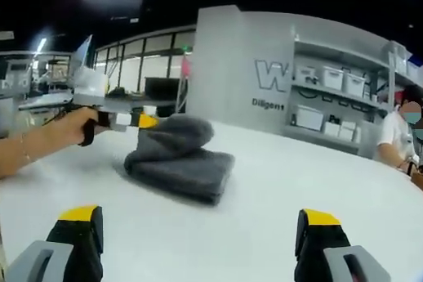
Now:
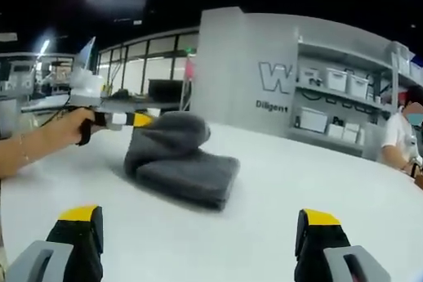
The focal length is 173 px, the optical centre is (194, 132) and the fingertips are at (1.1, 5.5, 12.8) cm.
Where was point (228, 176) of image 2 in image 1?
[223, 171]
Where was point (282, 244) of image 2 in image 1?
[280, 242]
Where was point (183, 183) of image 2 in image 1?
[178, 178]
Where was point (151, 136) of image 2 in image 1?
[156, 137]
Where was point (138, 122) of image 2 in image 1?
[143, 123]
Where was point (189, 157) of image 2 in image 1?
[189, 155]
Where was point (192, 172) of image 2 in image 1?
[189, 169]
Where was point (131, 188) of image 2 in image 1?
[131, 187]
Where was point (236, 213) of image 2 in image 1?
[232, 209]
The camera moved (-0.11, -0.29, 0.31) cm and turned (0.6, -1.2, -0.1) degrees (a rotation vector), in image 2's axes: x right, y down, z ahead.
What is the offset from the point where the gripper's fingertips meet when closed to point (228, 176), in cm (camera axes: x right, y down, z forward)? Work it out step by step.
Match in image 1: (223, 171)
Lens distortion: small
With the camera's turn undone = (223, 171) rotated by (-0.6, 1.2, 0.1) degrees = (227, 173)
Parallax in y = 173 − 176 = -3 px, too small to triangulate
Estimated depth ≈ 29.4 cm
Right of the camera ≈ 6.0 cm
Down from the camera ≈ 7.7 cm
From the fingertips = (right, down, depth) − fingertips = (6.0, 7.7, 29.4) − (1.1, 5.5, 12.8) = (4.9, 2.2, 16.6) cm
If I closed now, would that point be between the fingertips? no
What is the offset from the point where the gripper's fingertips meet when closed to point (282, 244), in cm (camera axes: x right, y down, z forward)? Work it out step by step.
Match in image 1: (280, 242)
Lens distortion: too large to triangulate
Estimated depth ≈ 18.8 cm
Right of the camera ≈ 12.7 cm
Down from the camera ≈ 16.3 cm
From the fingertips = (right, down, depth) − fingertips = (12.7, 16.3, 18.8) − (1.1, 5.5, 12.8) = (11.6, 10.8, 6.0) cm
If I closed now, would that point be between the fingertips? no
